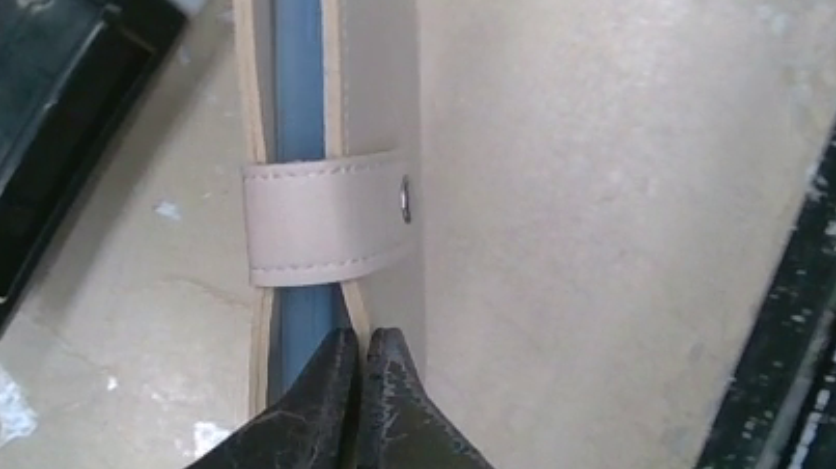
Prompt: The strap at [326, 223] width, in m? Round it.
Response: My estimate is 0.02 m.

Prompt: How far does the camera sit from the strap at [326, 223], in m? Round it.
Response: Maybe 0.14 m.

